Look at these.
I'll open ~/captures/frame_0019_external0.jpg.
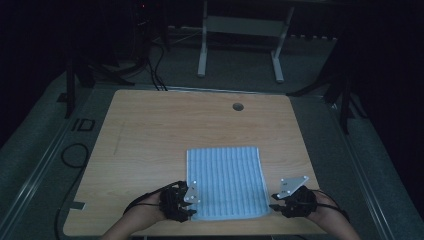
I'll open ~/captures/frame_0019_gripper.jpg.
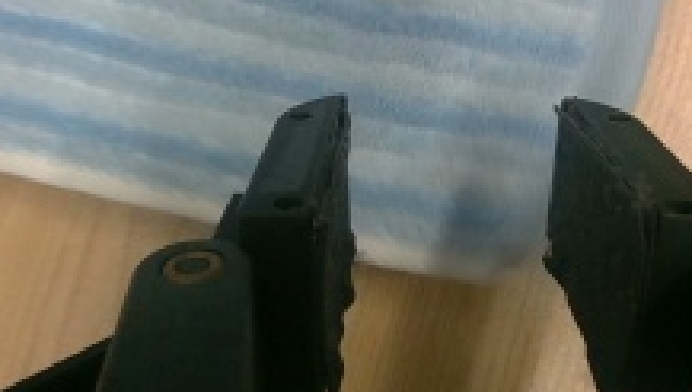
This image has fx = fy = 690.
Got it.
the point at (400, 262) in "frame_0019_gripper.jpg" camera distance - 5.8 inches
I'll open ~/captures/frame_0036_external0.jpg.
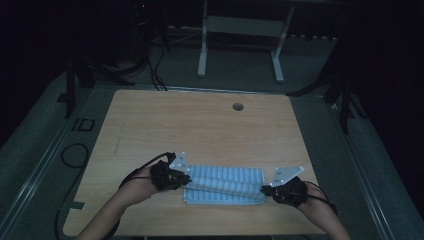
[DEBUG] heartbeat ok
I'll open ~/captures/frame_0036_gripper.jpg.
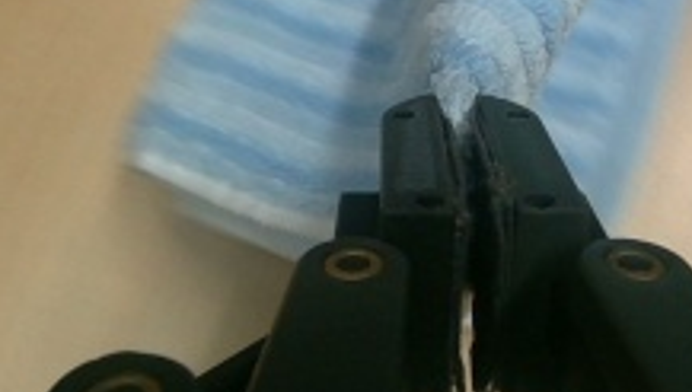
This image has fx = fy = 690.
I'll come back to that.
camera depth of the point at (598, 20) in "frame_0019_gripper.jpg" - 5.7 inches
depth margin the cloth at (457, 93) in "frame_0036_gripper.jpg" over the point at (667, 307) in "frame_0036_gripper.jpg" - 2.1 inches
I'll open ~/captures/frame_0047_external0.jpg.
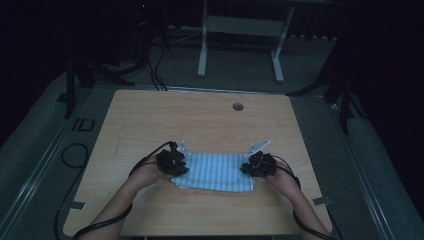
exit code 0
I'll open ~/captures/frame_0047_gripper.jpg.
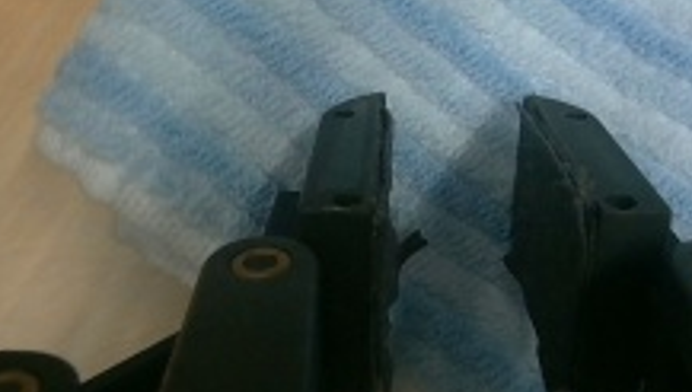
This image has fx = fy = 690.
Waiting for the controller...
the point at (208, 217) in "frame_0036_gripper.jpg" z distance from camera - 7.6 inches
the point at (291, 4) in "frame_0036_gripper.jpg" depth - 7.8 inches
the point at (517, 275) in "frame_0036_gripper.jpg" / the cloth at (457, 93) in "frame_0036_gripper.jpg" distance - 1.8 inches
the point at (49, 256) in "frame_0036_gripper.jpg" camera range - 7.7 inches
